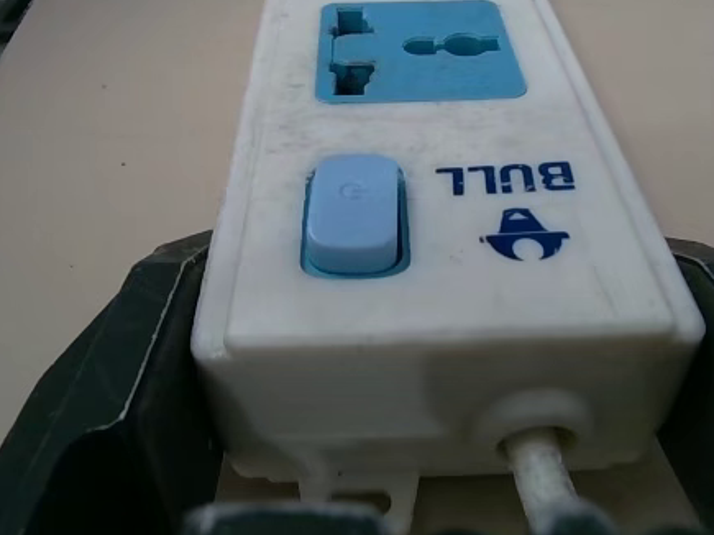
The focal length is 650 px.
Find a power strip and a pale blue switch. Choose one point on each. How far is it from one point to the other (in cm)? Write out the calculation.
Power strip: pixel (443, 276), depth ≈ 7.2 cm
Pale blue switch: pixel (353, 235), depth ≈ 7.2 cm
Difference across the image ≈ 1.1 cm
Depth difference = 7.2 - 7.2 = 0.0 cm
Distance = √(difference across the image² + depth difference²) = √(1.1² + 0.0²) = 1.1 cm
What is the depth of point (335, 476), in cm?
8.2
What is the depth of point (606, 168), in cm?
8.4
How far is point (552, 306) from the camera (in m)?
0.07
